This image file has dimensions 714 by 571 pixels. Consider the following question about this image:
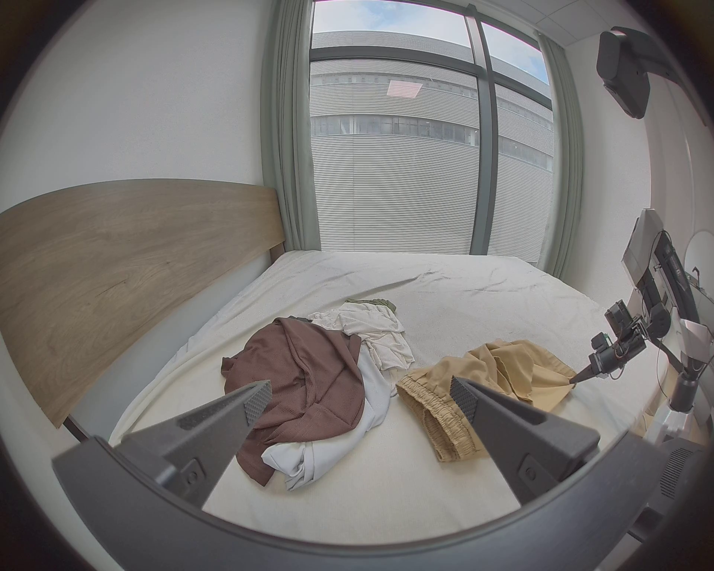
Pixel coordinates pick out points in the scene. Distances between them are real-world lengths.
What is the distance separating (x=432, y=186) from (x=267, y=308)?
145.1cm

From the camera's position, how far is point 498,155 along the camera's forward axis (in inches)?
44.93

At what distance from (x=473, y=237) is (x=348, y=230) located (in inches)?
43.20

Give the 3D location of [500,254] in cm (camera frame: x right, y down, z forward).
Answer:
(128.1, -28.6, 146.9)

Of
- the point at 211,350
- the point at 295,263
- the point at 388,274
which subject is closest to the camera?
the point at 211,350

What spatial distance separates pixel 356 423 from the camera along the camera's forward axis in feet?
0.887

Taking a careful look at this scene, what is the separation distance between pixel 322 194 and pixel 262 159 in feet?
1.668

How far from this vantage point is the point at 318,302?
0.701 metres

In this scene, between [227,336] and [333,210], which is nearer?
[227,336]

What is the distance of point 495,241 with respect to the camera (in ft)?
4.689

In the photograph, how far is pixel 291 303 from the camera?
0.675m

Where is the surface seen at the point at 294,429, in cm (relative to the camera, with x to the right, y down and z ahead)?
(-9.4, 21.4, 23.7)

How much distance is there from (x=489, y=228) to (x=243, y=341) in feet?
5.865

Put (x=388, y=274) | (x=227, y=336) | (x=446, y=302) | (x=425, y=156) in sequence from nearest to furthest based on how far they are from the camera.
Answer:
(x=227, y=336) < (x=446, y=302) < (x=388, y=274) < (x=425, y=156)

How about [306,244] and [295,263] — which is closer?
[295,263]

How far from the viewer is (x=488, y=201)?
1.285 metres

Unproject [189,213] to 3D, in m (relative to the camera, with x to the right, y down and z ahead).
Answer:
(-0.569, -0.246, 0.496)

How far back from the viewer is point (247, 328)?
52.0cm

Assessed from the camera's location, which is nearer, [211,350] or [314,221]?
[211,350]

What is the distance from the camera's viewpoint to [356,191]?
1372 millimetres

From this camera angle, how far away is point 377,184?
135.3cm

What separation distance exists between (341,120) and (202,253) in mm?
1339

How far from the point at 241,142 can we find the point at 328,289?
98.3cm
